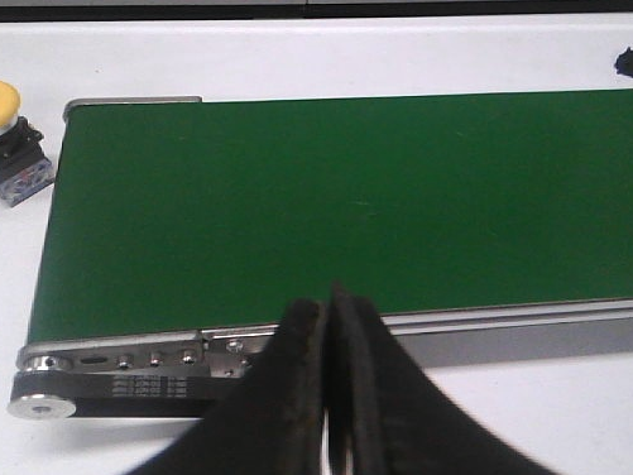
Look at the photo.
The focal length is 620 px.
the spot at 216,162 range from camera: 348 millimeters
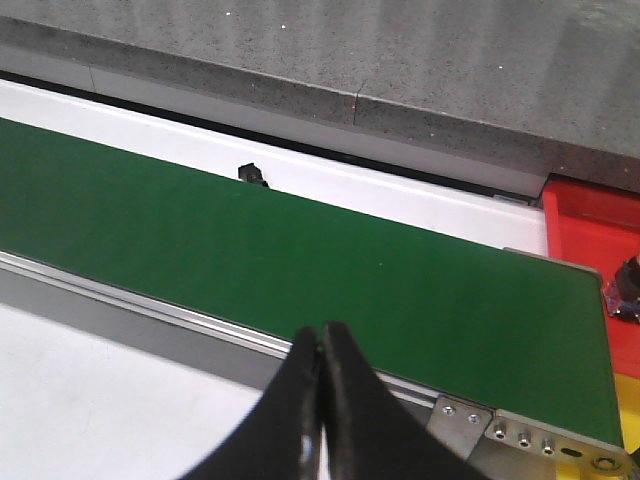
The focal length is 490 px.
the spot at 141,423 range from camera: 345 millimeters
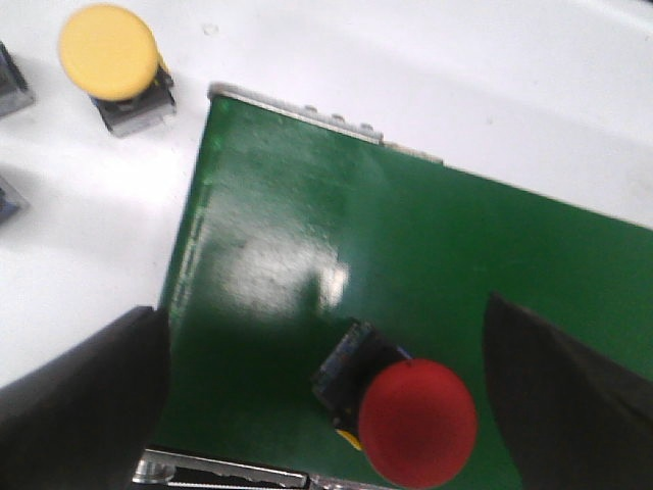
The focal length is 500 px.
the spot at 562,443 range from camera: 81 millimeters
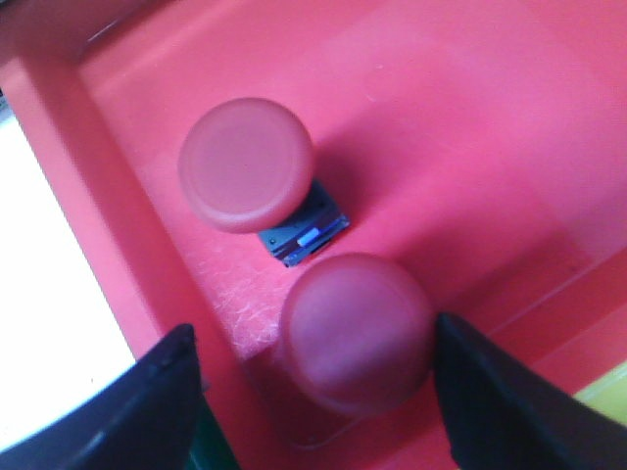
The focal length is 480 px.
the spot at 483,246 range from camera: 187 millimeters
